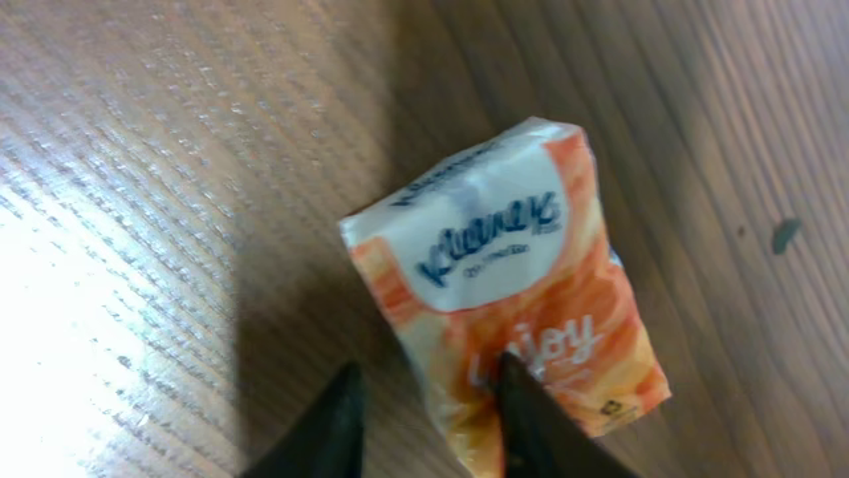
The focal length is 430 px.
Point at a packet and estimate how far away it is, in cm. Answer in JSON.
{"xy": [487, 263], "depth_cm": 8.1}
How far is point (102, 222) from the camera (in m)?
0.081
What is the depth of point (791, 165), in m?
0.154
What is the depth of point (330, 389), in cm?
7.8
